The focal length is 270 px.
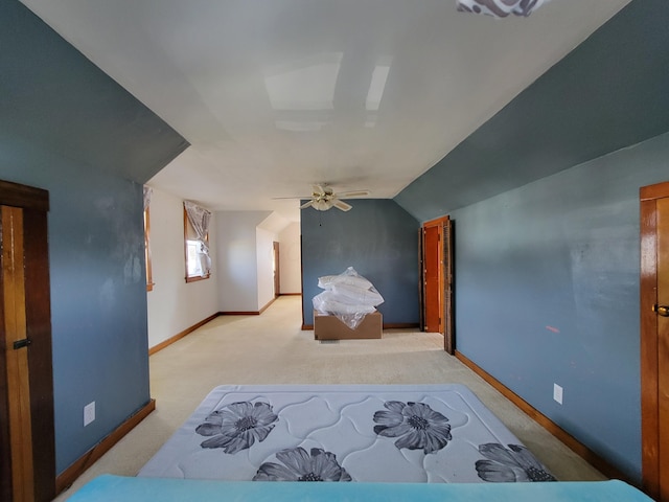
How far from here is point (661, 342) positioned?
137 cm

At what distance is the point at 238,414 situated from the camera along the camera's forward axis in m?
1.66

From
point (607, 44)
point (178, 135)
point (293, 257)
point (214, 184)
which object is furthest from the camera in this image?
point (293, 257)

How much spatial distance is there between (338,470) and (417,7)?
197cm

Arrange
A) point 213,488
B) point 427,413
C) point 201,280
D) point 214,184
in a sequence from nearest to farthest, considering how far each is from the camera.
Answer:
point 213,488
point 427,413
point 214,184
point 201,280

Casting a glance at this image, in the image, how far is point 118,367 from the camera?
81.7 inches

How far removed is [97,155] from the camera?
184 centimetres

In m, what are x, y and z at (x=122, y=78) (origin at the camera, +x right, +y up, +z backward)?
(-1.14, 0.93, -1.48)

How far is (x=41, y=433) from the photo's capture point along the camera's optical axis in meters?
1.50

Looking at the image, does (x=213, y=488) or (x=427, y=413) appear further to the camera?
(x=427, y=413)

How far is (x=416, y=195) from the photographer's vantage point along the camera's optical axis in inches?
161

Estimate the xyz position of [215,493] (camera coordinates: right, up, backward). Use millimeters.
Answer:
(-407, -830, -942)

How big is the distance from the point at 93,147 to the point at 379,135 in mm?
2013

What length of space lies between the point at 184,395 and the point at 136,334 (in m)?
0.84

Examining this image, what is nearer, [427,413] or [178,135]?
[427,413]

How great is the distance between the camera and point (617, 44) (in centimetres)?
114

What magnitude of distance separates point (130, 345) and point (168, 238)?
255 cm

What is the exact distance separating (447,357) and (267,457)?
2.97 meters

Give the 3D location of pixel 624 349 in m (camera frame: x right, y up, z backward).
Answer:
(1.66, -0.56, -1.57)

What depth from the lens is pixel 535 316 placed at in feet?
7.38

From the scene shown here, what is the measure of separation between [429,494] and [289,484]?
48cm

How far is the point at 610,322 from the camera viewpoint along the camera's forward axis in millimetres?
1646

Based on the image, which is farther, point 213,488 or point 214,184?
point 214,184
